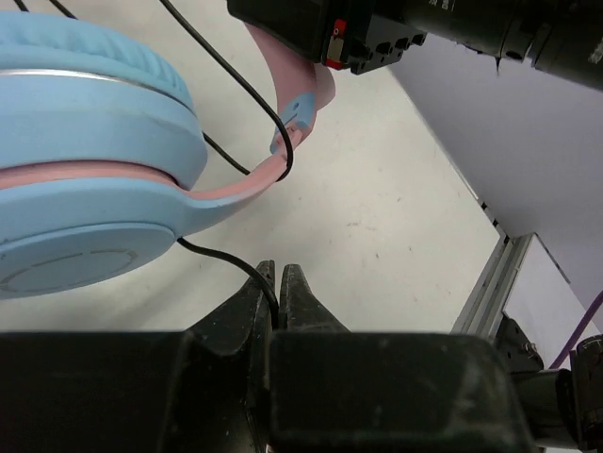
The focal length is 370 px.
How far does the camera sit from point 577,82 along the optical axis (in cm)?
12.9

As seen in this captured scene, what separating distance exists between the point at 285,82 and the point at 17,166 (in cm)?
14.8

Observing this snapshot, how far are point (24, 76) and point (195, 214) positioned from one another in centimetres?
5.7

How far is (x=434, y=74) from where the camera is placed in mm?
514

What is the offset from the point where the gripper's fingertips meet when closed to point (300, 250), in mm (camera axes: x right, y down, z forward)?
(10, -1, 137)

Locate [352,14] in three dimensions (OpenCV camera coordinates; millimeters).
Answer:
(23, -85, 144)

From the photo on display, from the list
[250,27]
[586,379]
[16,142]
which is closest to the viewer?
[16,142]

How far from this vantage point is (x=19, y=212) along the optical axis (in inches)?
3.04

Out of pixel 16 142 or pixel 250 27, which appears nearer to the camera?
pixel 16 142

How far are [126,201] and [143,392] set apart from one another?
72 millimetres

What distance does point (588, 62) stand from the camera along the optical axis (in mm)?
119

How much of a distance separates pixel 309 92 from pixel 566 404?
31.6 cm

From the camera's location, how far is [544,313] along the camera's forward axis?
1.555 feet

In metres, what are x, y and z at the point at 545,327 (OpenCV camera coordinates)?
(0.319, 0.124, 0.463)

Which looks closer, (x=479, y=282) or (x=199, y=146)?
(x=199, y=146)

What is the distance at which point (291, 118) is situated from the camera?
195 millimetres

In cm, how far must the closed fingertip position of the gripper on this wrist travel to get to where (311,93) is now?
10.7

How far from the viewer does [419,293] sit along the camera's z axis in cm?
34.9

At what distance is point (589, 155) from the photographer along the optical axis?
0.46 m

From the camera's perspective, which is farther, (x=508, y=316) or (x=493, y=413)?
(x=508, y=316)

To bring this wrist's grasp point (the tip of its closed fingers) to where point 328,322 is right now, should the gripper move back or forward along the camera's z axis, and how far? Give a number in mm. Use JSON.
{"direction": "back", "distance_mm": 63}

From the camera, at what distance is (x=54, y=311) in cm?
18.1

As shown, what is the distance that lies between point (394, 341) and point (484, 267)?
1.512 feet

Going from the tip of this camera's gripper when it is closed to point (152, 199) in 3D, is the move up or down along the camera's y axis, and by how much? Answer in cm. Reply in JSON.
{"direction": "up", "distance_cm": 2.5}

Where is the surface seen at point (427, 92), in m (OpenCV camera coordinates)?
(0.192, -0.198, 0.532)

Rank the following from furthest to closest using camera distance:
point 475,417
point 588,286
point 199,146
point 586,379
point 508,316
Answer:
point 588,286 > point 508,316 > point 586,379 > point 199,146 > point 475,417

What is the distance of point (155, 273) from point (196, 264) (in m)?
0.03
